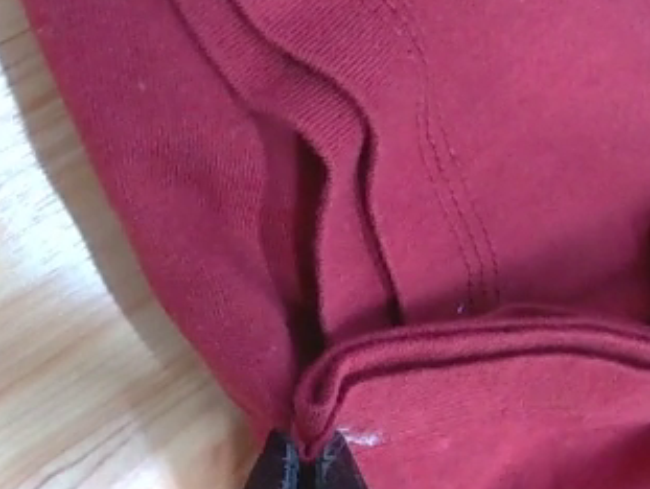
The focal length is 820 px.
> Quick one: depth of the point at (406,17)? Reply in plain English.
Around 14.2 cm.
> From the point at (406,17), how far is the point at (145,111)? Reply in plain English.
It's about 4.8 cm.
> which one is more distant the point at (65,207) or the point at (180,479)
Reply in plain English.
That's the point at (180,479).
> Say whether the point at (76,178) is located less than 6.4 cm from the camera that shot this. Reply YES or NO.
NO
